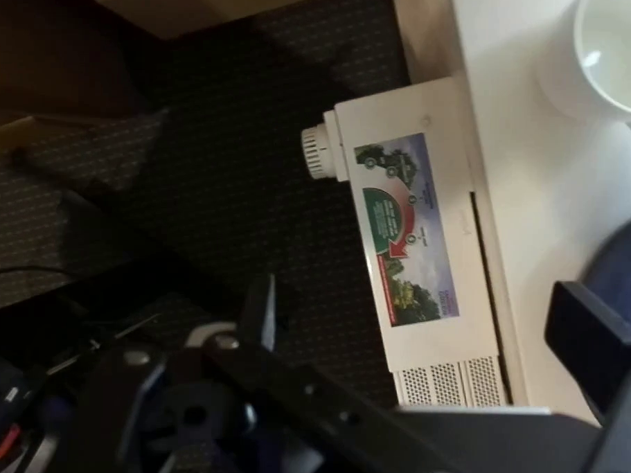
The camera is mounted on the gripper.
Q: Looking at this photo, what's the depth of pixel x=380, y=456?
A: 74 mm
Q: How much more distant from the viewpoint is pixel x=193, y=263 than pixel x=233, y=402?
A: 1152 mm
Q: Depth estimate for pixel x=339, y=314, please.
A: 1235 mm
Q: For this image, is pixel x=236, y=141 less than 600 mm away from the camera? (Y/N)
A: N
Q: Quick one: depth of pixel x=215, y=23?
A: 1140 mm
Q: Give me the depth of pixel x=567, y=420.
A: 95 mm
